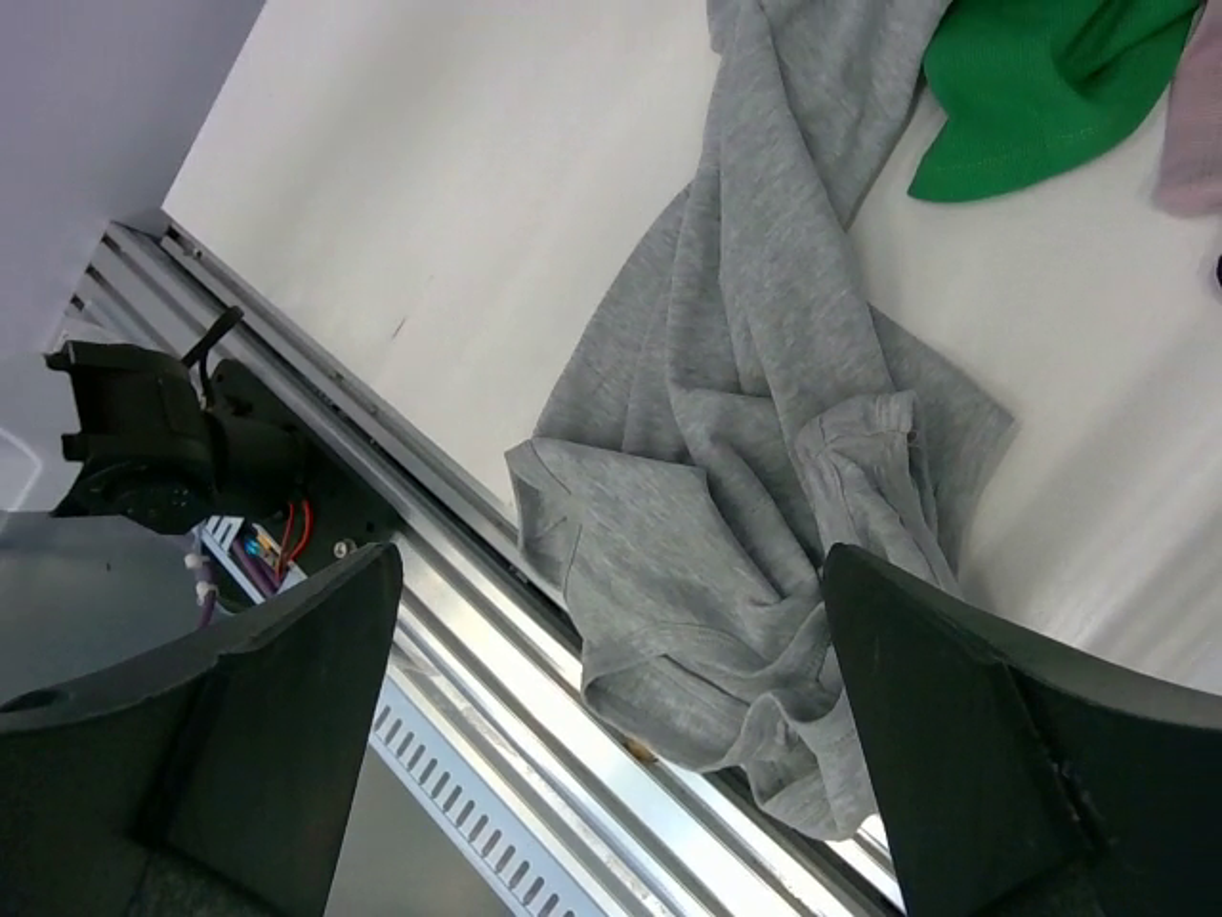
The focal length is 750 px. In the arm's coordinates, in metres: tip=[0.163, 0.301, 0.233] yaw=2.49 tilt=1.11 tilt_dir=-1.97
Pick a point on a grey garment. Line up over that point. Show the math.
Grey garment: at (739, 421)
Spot straight below the gripper: (829, 584)
Error right in the image ≈ -0.031 m
Error up in the image ≈ 0.074 m
Image right, in the arm's axes = (cos(yaw), sin(yaw)) = (cos(2.49), sin(2.49)) = (-0.795, 0.606)
Image up, in the arm's axes = (-sin(yaw), cos(yaw)) = (-0.606, -0.795)
Move = error right × image right + error up × image up = -0.031 × (-0.795, 0.606) + 0.074 × (-0.606, -0.795) = (-0.020, -0.078) m
New position = tip + move = (0.163, 0.301) + (-0.020, -0.078) = (0.143, 0.223) m
Distance to move = √((-0.020)² + (-0.078)²) = 0.081 m
Already lined up (within 0.02 m)? 0.081 ≥ 0.02, so no
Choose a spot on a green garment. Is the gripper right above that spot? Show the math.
Green garment: at (1041, 85)
Spot straight below the gripper: (829, 584)
Error right in the image ≈ 0.102 m
Error up in the image ≈ 0.194 m
Image right, in the arm's axes = (cos(yaw), sin(yaw)) = (cos(2.49), sin(2.49)) = (-0.795, 0.606)
Image up, in the arm's axes = (-sin(yaw), cos(yaw)) = (-0.606, -0.795)
Move = error right × image right + error up × image up = 0.102 × (-0.795, 0.606) + 0.194 × (-0.606, -0.795) = (-0.199, -0.092) m
New position = tip + move = (0.163, 0.301) + (-0.199, -0.092) = (-0.036, 0.209) m
Distance to move = √((-0.199)² + (-0.092)²) = 0.219 m
Lined up (within 0.02 m)? 0.219 ≥ 0.02, so no
